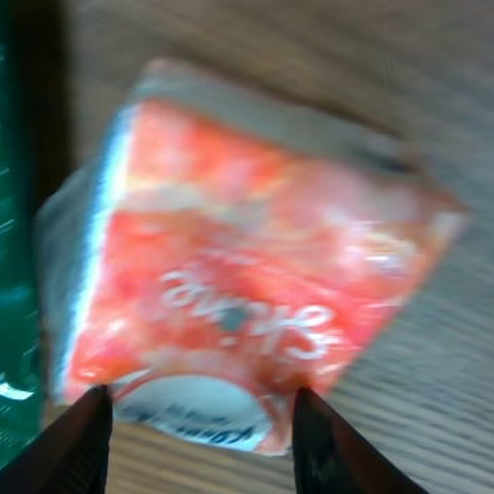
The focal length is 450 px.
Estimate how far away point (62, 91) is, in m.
0.086
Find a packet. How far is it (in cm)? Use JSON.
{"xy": [250, 213], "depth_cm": 7.4}
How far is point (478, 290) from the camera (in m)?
0.104
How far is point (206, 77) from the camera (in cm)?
8.1
